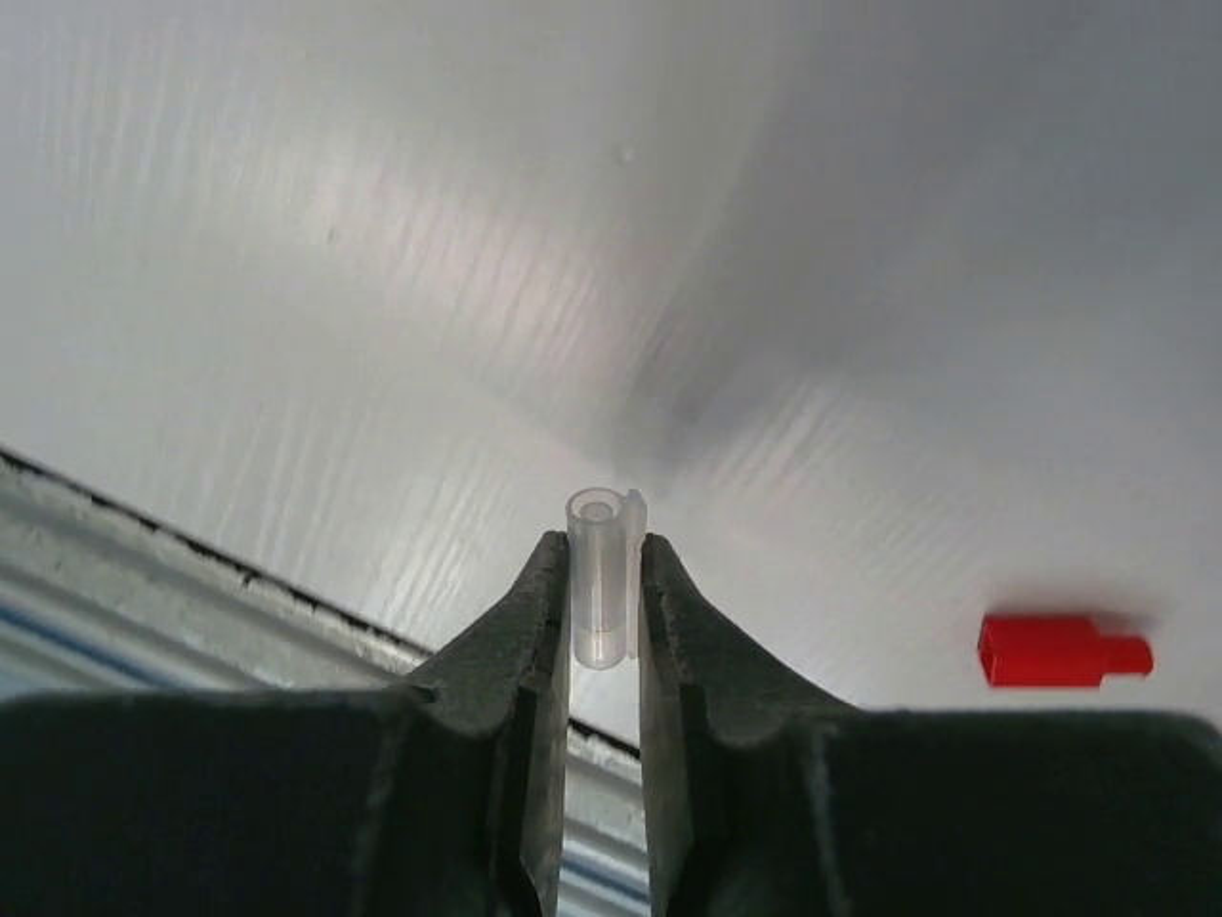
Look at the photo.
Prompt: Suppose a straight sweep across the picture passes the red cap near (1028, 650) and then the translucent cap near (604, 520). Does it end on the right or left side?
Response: left

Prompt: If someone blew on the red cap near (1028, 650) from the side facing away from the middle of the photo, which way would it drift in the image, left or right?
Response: left

